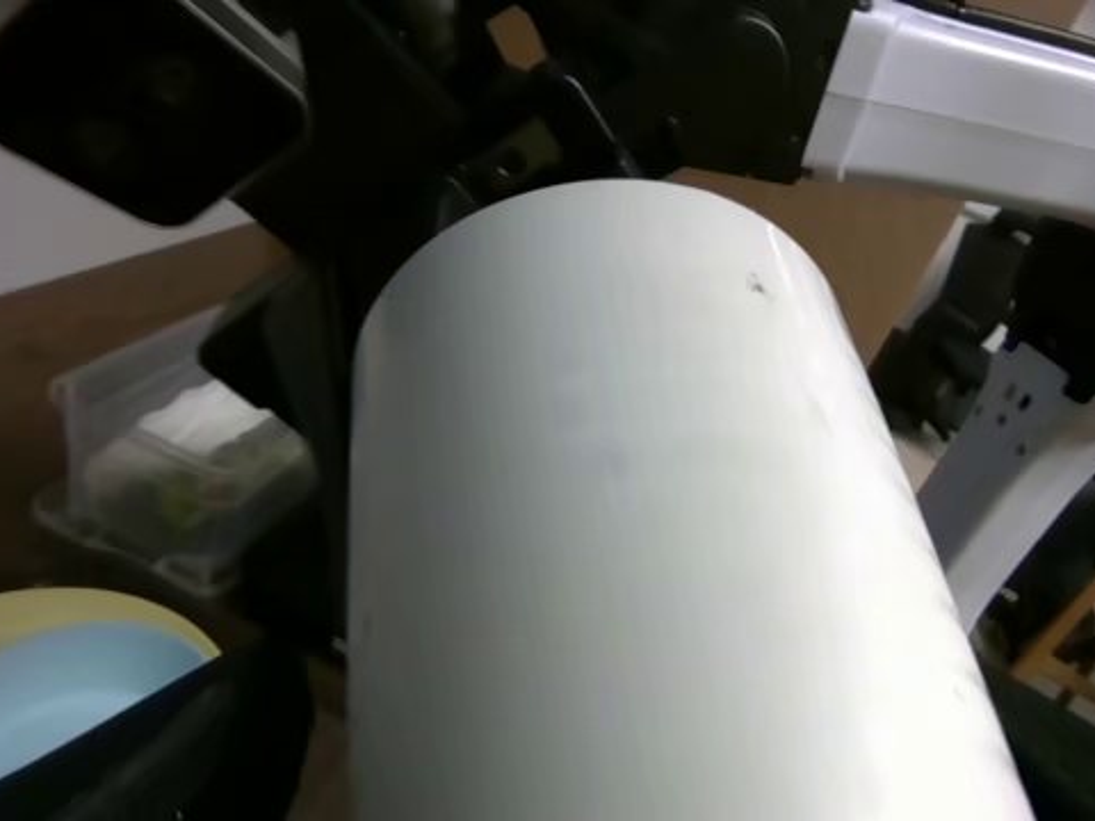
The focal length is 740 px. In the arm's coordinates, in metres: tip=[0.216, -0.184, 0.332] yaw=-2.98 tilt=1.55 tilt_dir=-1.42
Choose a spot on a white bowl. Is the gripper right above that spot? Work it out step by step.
White bowl: pixel (35, 694)
Spot straight below the gripper: (598, 674)
Offset right in the image ≈ -0.188 m
Offset up in the image ≈ 0.198 m, after correcting for the viewing angle (in raw pixels, the point is below the landing spot)
Image right, in the arm's axes = (cos(yaw), sin(yaw)) = (cos(-2.98), sin(-2.98)) = (-0.987, -0.161)
Image up, in the arm's axes = (-sin(yaw), cos(yaw)) = (0.161, -0.987)
Move = offset right · image right + offset up · image up = -0.188 · (-0.987, -0.161) + 0.198 · (0.161, -0.987) = (0.217, -0.165) m
Goal = tip + move = (0.216, -0.184) + (0.217, -0.165) = (0.433, -0.349) m
Distance to move = √(0.217² + (-0.165)²) = 0.273 m
Lined up (within 0.02 m)? 0.273 ≥ 0.02, so no
